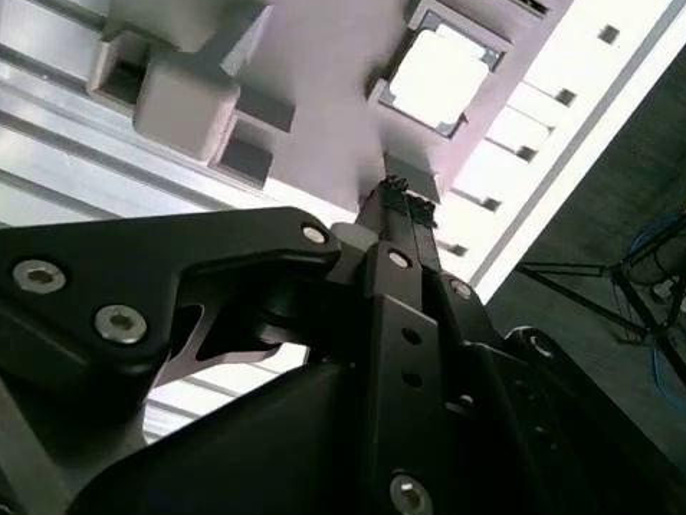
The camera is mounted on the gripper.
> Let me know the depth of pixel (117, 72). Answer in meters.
~0.303 meters
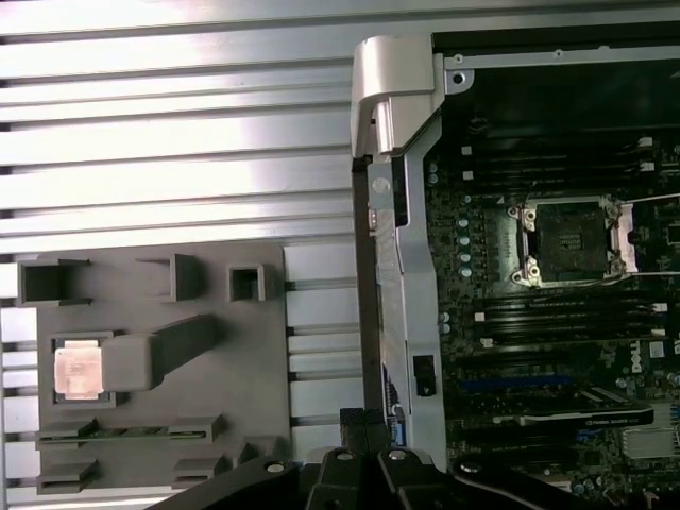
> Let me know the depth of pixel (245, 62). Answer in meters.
~0.380 meters
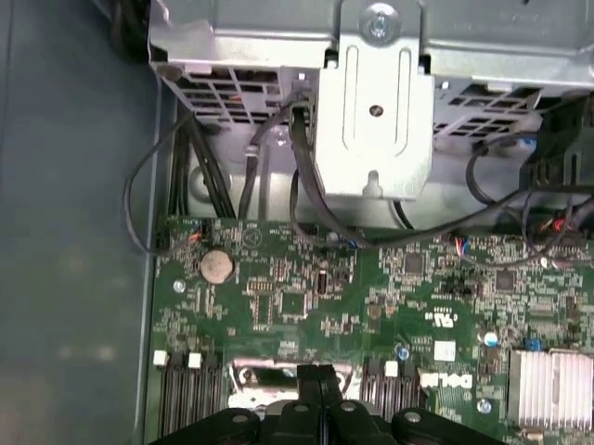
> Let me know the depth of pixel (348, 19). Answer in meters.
~0.152 meters
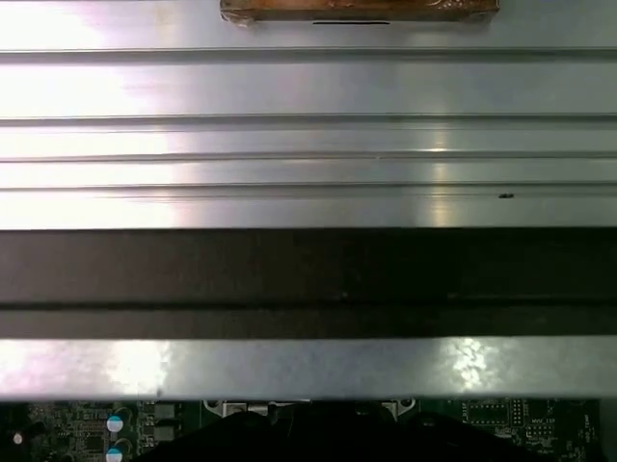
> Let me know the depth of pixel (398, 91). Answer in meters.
~0.222 meters
